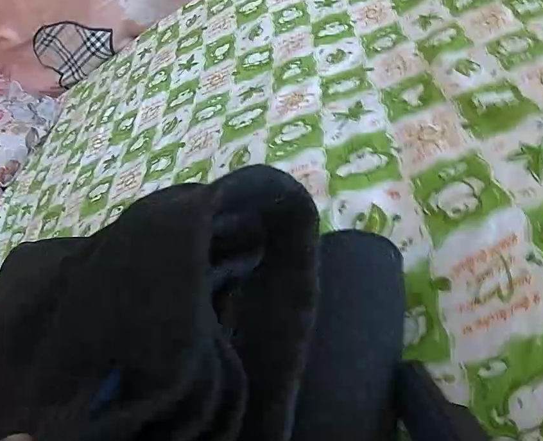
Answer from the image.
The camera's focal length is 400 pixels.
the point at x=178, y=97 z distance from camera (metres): 0.384
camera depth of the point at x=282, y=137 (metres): 0.258
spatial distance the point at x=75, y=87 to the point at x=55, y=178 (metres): 0.229
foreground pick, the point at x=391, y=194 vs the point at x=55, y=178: point at x=391, y=194
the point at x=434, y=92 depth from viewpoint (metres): 0.214
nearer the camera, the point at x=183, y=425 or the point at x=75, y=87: point at x=183, y=425
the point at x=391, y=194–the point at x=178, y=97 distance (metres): 0.277
